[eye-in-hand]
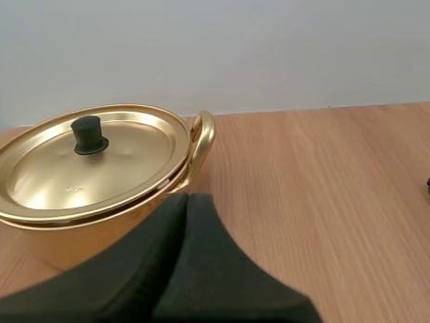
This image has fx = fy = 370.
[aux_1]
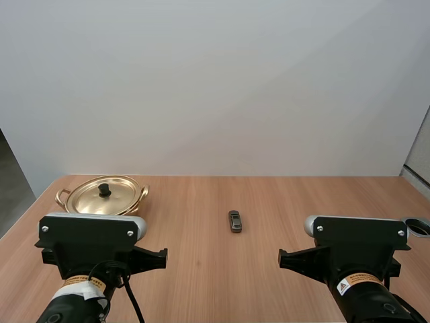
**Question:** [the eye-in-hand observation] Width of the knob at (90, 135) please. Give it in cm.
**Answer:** Around 2.0 cm.

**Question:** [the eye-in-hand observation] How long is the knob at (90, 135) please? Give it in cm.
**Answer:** Around 3.2 cm.

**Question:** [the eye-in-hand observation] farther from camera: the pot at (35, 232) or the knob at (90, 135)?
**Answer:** The knob.

